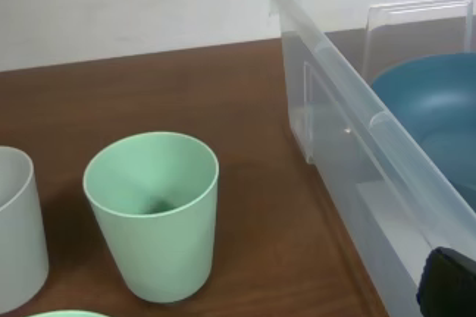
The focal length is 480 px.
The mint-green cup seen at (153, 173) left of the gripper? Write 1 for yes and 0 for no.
1

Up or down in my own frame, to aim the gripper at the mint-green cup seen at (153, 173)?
Shift down.

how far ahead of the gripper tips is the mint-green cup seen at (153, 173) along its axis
193 mm along the approach axis.

